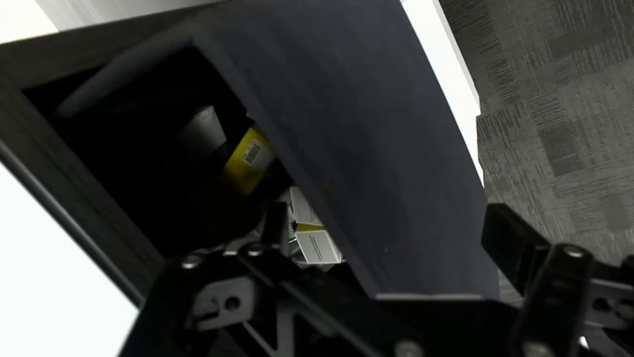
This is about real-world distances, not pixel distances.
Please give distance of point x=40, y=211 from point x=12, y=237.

The distance is about 1.4 centimetres.

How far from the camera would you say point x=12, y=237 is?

Maybe 11.7 centimetres.

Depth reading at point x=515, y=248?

Somewhere near 13.6 centimetres.

